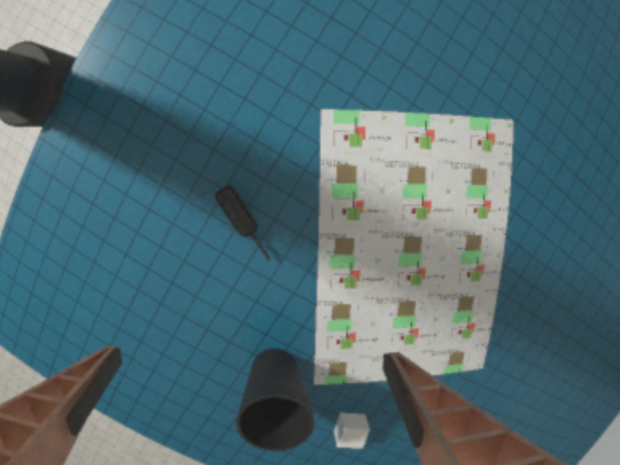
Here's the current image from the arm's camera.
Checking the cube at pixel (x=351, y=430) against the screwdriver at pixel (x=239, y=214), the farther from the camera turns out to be the cube.
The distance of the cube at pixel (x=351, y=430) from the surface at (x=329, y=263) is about 7.8 inches.
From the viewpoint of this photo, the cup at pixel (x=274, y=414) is 15.2 inches away.
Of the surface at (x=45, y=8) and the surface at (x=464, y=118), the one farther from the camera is the surface at (x=45, y=8).
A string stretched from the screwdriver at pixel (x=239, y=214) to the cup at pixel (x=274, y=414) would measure 8.1 inches.
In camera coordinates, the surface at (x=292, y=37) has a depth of 13.8 inches.
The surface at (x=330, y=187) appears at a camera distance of 15.2 inches.
